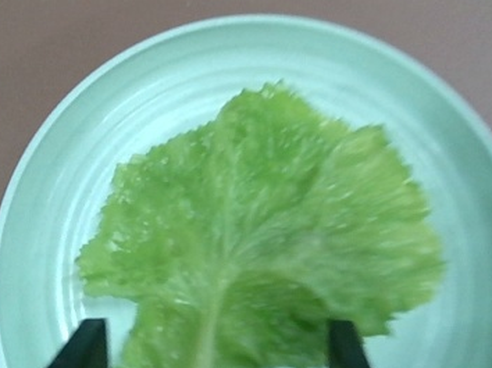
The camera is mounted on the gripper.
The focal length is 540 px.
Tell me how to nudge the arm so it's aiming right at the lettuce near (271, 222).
right: 1.8 cm, up: 3.6 cm

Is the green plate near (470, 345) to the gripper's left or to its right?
right

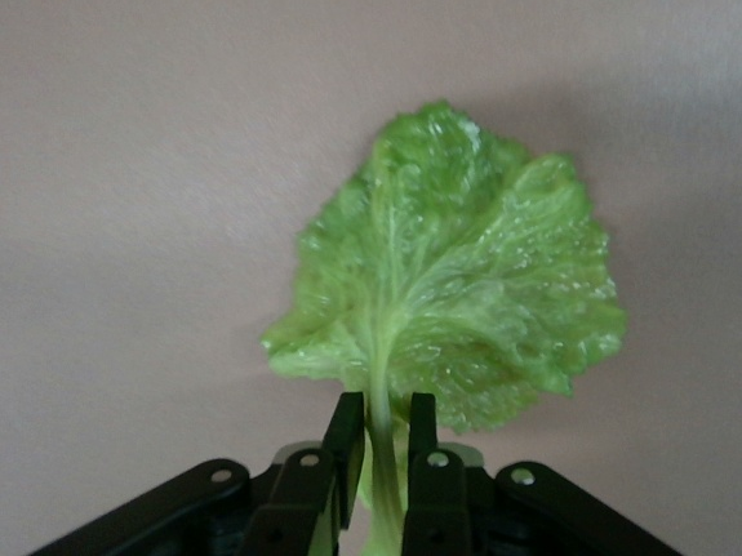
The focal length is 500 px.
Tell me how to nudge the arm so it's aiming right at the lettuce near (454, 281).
right: 2.3 cm, up: 5.1 cm

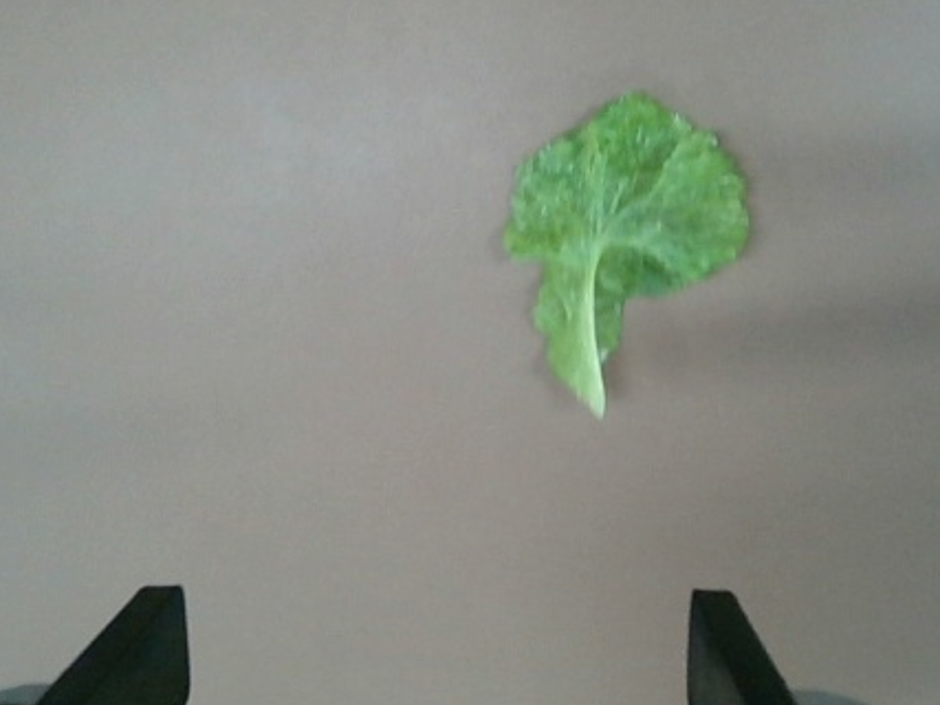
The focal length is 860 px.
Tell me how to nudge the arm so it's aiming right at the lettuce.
right: 8.4 cm, up: 9.5 cm

